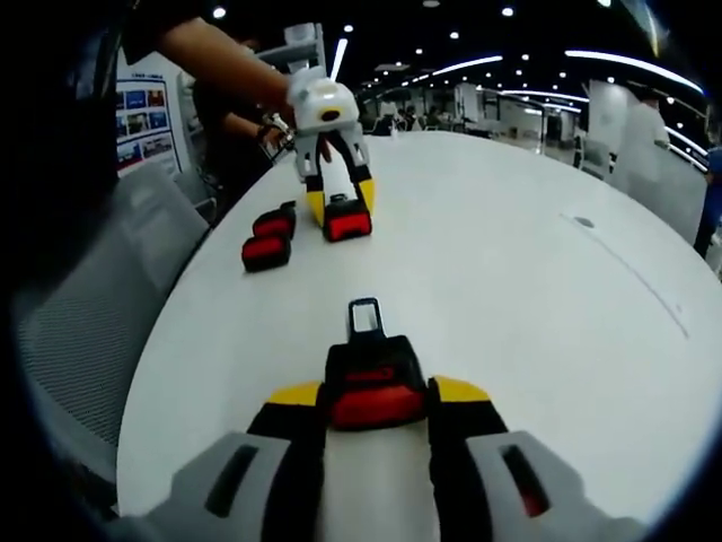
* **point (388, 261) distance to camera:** 0.227 meters
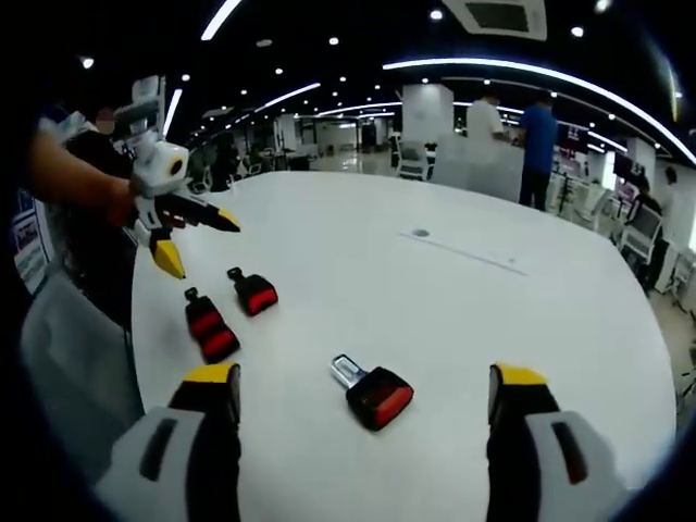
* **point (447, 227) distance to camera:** 0.555 meters
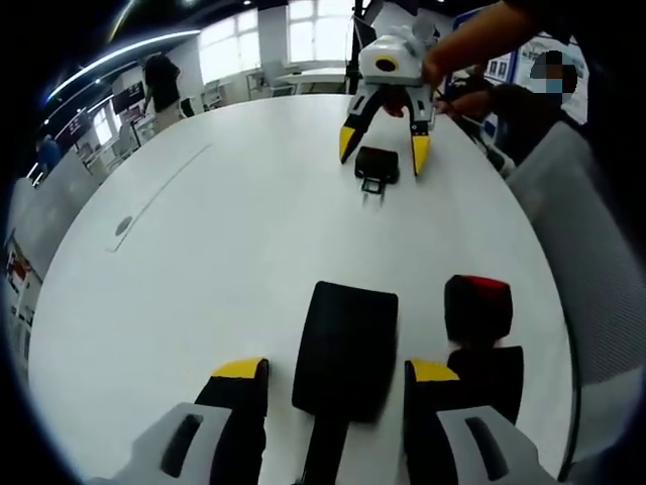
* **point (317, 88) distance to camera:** 1.956 meters
